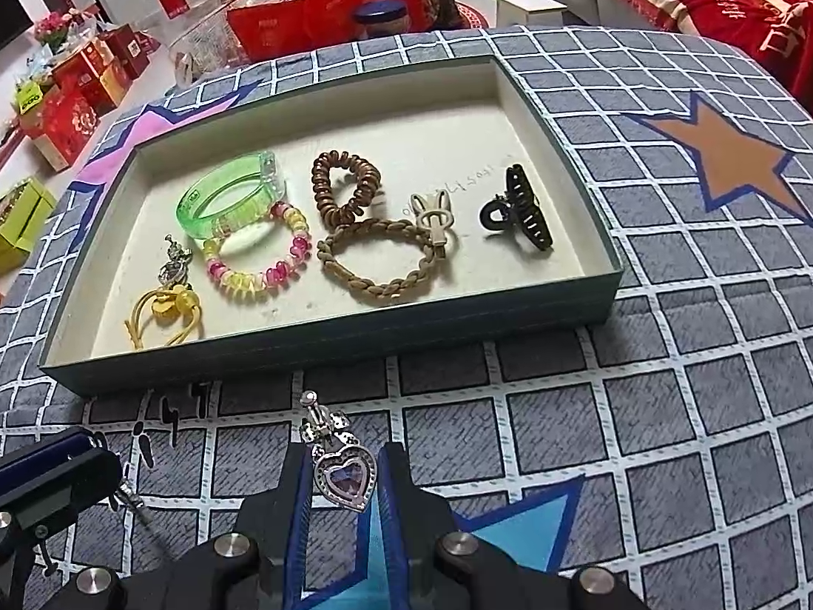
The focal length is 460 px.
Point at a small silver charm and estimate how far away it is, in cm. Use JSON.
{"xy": [343, 466], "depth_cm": 12.7}
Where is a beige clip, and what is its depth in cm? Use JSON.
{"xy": [433, 212], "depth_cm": 22.6}
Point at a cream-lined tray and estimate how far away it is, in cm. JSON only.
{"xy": [450, 124], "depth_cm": 27.7}
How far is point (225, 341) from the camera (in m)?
0.186
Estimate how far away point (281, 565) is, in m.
0.077
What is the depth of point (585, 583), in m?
0.065
